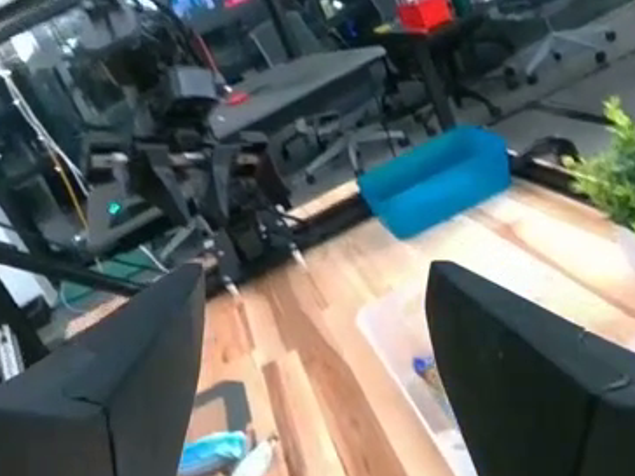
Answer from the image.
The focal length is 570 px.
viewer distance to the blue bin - 73.0 cm.
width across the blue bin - 19.2 cm.
